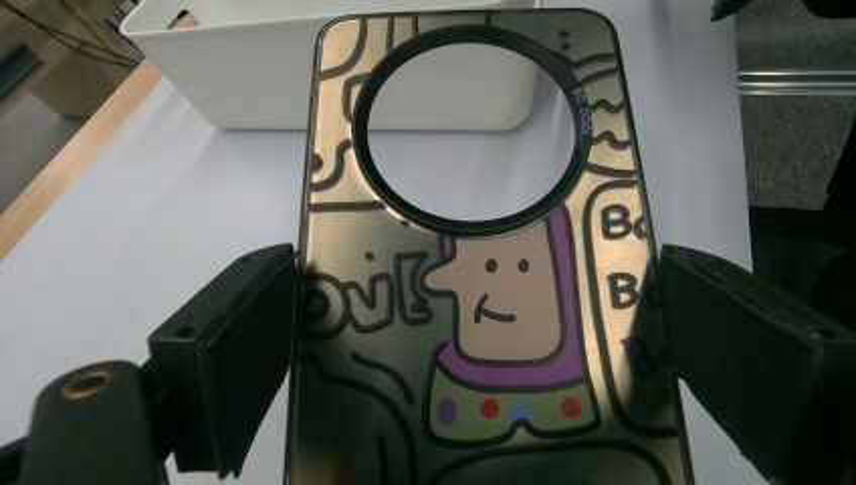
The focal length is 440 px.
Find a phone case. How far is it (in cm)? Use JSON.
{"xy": [483, 372], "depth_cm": 8.1}
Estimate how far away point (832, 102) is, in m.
0.91
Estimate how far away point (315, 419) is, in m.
0.08
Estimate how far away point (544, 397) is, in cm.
7.9
